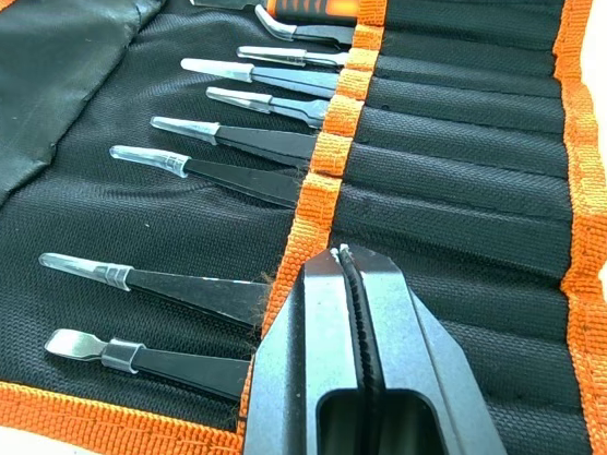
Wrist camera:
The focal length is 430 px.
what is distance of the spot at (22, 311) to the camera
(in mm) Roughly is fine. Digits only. 104
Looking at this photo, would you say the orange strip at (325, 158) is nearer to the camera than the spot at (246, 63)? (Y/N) Y.
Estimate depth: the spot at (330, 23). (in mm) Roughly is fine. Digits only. 153
